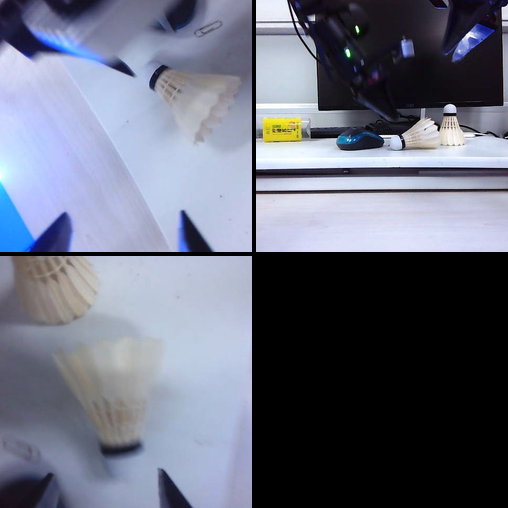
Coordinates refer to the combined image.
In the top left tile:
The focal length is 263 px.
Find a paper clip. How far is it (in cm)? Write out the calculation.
Position in the image: (208, 28)
Opposite edges: (194, 35), (221, 22)
Apparent size = sqrt((221 - 194)^2 + (35 - 22)^2) = 30 px
Actual size: about 3.0 cm
Distance from the camera = focal length * actual size / apparent size = 263 * 3.0 / 30 = 26.3 cm
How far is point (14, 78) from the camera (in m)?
0.34
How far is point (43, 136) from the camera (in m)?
0.33
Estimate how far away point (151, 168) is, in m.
0.25
